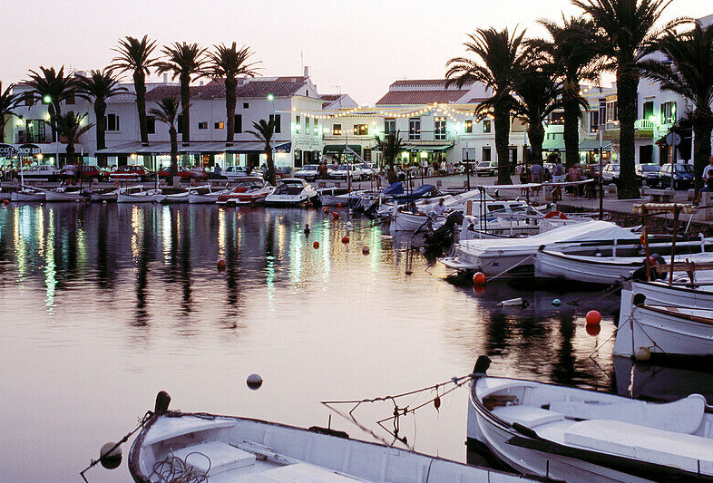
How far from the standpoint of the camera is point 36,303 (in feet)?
80.6

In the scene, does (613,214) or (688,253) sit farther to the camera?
(613,214)

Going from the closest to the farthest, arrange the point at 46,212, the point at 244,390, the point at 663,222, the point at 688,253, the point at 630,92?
the point at 244,390 → the point at 688,253 → the point at 663,222 → the point at 630,92 → the point at 46,212

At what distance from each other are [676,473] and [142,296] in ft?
62.1

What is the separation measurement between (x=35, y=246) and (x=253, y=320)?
65.8 feet

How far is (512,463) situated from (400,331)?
1030 cm

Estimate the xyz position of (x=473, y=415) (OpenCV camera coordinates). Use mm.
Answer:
(1500, 2222, 11687)

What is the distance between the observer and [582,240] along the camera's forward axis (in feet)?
86.1

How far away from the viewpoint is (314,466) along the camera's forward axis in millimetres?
9433

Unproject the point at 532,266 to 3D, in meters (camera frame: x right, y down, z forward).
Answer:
(5.40, 0.78, 27.92)

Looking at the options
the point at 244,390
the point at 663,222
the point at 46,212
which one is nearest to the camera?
the point at 244,390

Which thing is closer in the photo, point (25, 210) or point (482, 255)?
point (482, 255)

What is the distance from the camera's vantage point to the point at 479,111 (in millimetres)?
61026

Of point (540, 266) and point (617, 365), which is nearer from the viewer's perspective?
point (617, 365)

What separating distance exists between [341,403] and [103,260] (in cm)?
2073

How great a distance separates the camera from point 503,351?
1823cm

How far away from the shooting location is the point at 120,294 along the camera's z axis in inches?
1020

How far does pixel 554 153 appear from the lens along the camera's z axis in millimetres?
73493

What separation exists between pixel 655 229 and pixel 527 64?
2217cm

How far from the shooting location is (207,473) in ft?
30.0

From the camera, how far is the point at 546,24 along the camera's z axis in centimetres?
4949

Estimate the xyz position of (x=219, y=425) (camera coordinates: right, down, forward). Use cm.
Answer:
(-152, 204, 1025)

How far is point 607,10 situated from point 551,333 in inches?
930
